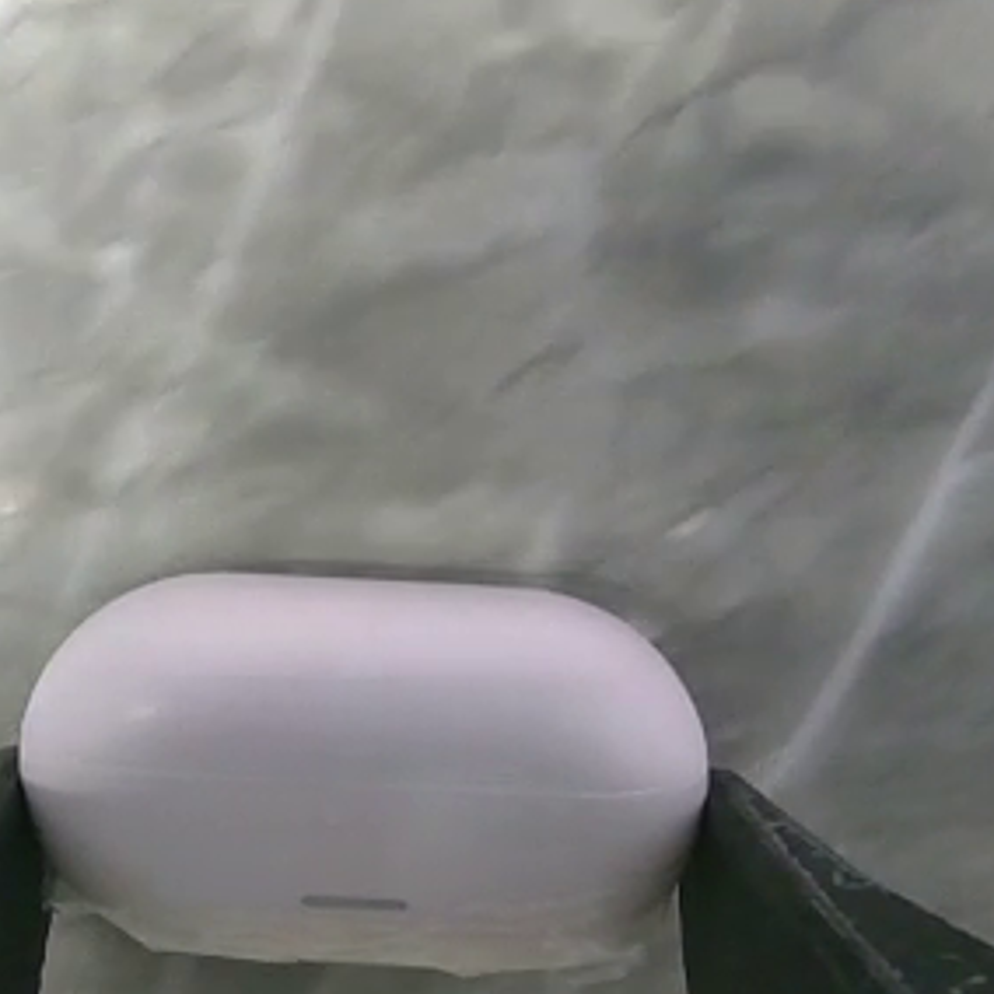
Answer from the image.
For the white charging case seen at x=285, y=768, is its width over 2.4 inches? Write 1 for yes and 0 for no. 0
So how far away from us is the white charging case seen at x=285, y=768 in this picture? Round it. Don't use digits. five inches
